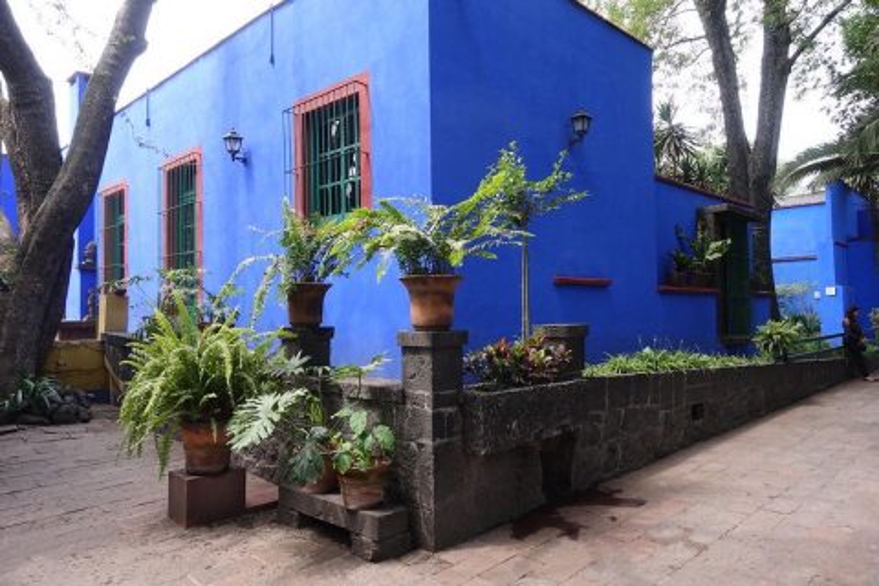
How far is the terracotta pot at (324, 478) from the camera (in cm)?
402.3
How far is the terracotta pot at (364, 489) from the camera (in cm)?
370.9
